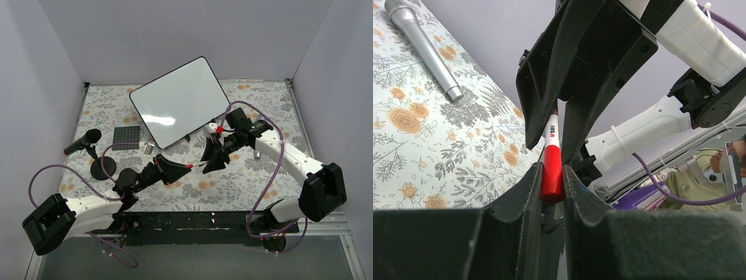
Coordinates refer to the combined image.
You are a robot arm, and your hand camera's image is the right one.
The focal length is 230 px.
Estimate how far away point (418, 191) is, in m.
0.292
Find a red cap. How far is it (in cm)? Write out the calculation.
Pixel: (551, 169)
Edges: (542, 173), (562, 173)
Span in pixels = 562 - 542 = 20 px
True span ≈ 1.1 cm
Distance = focal length × true span / span in pixels = 230 × 1.1 / 20 = 12.7 cm
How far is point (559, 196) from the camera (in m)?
0.115
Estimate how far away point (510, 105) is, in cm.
67.0
